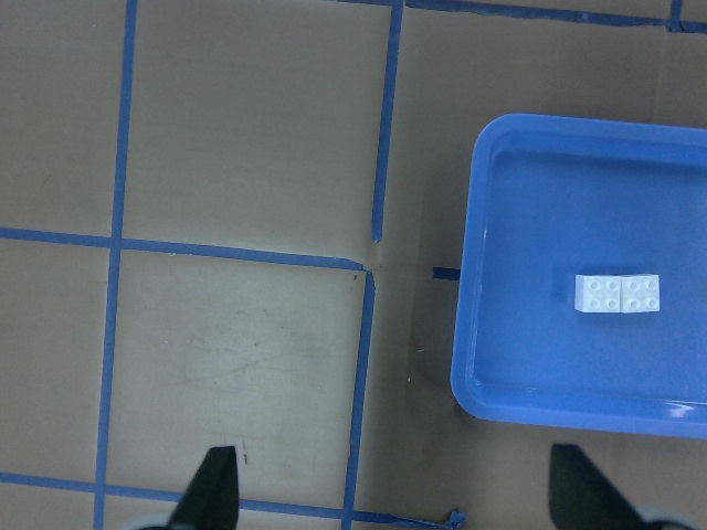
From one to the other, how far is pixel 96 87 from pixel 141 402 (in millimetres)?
299

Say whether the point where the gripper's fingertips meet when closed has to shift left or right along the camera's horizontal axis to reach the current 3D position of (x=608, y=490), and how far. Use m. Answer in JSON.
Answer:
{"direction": "right", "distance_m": 0.046}

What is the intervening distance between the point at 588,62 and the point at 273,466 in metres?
0.474

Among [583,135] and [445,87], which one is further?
[445,87]

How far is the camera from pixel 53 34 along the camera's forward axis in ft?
1.540

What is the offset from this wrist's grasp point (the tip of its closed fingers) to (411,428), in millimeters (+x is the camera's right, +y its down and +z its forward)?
(38, 97, 322)

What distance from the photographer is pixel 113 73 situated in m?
0.470

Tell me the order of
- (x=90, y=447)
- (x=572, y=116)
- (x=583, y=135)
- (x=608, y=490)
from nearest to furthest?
(x=608, y=490)
(x=583, y=135)
(x=572, y=116)
(x=90, y=447)

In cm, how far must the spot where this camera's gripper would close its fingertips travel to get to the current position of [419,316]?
31.8

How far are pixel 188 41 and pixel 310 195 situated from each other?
18.0cm

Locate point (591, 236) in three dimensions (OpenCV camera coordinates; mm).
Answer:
(212, -25, 465)

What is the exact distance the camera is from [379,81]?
464 millimetres

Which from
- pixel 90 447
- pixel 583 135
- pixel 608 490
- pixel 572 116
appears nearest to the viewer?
pixel 608 490

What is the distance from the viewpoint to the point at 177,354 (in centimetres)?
48.5

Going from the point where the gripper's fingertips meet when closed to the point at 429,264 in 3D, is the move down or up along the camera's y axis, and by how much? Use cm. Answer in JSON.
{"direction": "up", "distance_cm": 5.8}

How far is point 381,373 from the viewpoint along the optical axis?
48.0 cm

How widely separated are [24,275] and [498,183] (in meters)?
0.453

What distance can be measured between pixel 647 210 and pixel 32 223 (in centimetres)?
57.0

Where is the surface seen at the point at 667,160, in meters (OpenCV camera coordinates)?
(0.277, -0.093, 0.457)

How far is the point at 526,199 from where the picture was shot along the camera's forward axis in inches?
18.29

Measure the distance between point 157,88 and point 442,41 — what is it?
0.264m

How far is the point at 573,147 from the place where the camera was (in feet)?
1.489

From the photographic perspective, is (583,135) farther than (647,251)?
No

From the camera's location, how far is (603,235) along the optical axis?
46.5 centimetres

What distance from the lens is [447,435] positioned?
1.581 feet

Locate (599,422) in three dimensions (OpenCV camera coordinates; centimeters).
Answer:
(20.9, 13.8, 44.4)
